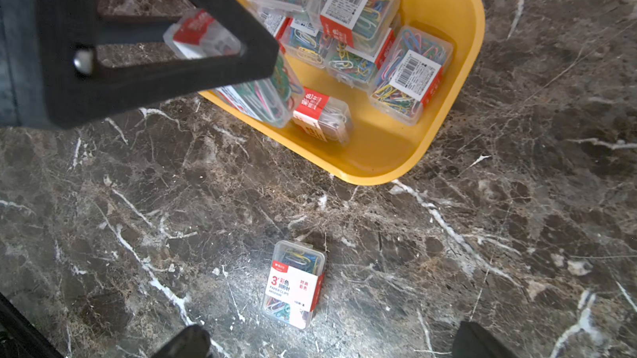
Straight-line range from the fingertips to the shallow yellow plastic storage tub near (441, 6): 23.9 centimetres.
